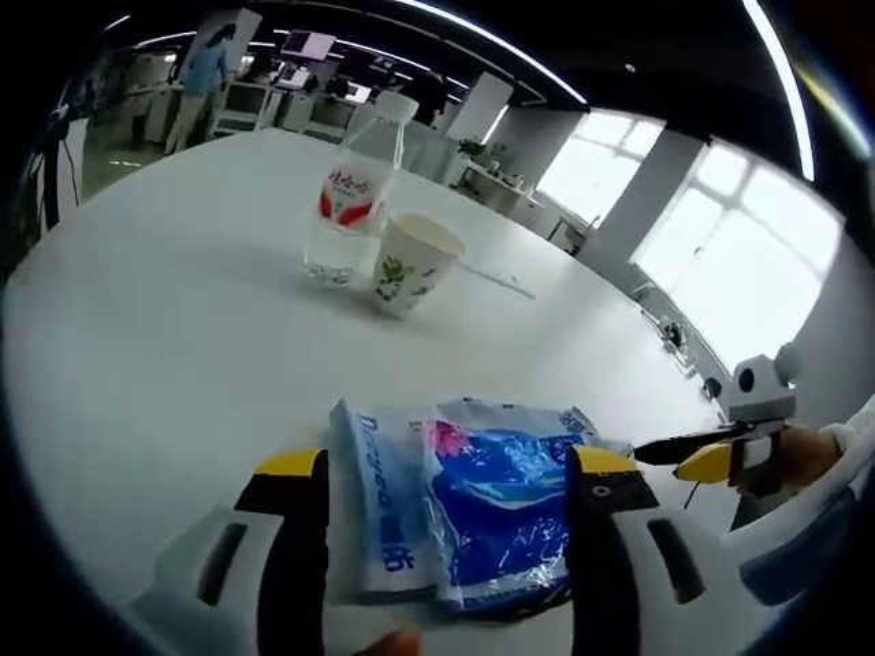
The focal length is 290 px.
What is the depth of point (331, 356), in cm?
19.6
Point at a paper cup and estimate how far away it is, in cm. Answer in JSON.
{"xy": [420, 252], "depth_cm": 21.8}
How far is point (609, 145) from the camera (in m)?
2.77
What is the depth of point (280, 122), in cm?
277.9
